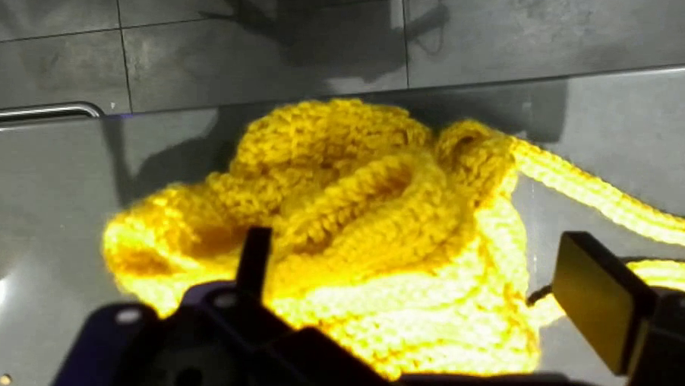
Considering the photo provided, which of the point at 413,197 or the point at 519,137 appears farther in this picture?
the point at 519,137

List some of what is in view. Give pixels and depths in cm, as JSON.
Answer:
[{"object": "narrow yellow strap", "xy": [633, 216], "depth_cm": 26.6}]

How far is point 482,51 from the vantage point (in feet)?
3.816

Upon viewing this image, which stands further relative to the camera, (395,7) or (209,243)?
(395,7)

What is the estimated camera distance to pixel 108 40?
3.875 ft

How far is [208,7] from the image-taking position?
1.160m

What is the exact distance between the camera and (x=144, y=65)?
1.187 meters

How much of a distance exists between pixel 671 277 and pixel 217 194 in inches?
8.44

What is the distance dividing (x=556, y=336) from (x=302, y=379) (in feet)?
0.759

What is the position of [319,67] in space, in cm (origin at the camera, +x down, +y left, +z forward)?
(-26.5, 4.9, 117.4)

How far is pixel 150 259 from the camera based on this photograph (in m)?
0.216

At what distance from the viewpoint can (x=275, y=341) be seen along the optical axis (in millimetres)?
95

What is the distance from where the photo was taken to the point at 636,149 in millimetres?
268

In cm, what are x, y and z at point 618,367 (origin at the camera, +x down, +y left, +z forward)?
(4.1, -6.5, 13.4)

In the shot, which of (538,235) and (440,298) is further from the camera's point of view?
(538,235)

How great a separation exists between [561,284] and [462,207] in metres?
0.060

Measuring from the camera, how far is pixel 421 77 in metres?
1.172

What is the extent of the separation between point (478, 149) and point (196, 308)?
0.512 feet
